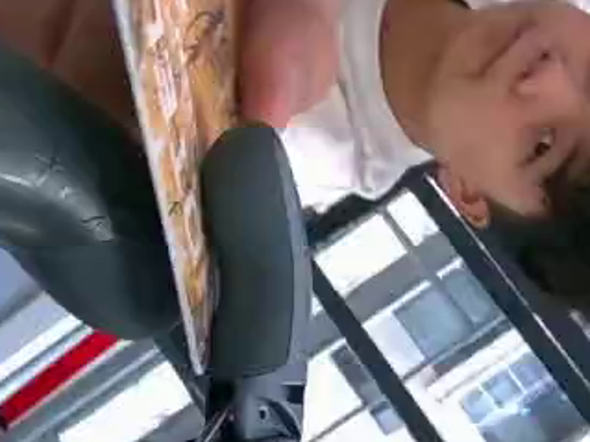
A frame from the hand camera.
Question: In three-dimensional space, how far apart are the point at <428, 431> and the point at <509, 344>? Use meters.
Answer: About 0.523 meters

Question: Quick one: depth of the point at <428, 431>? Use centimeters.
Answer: About 351.0 centimeters

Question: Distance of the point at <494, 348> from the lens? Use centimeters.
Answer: About 356.8 centimeters

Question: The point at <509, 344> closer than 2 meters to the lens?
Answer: No

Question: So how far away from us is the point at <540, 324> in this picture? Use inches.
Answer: About 138.8 inches

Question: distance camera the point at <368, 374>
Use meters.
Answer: About 3.602 meters

